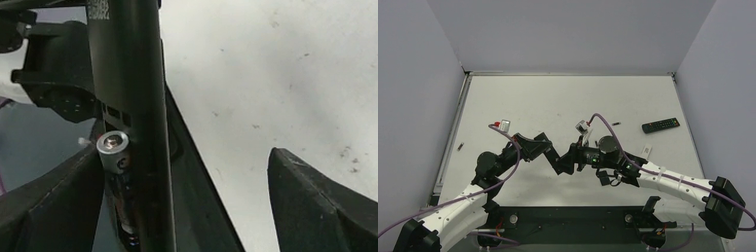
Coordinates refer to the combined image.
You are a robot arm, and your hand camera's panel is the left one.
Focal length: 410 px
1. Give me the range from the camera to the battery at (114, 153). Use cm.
11.9 cm
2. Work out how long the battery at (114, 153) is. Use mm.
13 mm
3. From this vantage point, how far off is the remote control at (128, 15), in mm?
108 mm
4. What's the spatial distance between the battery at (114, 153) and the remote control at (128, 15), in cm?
4.0 cm
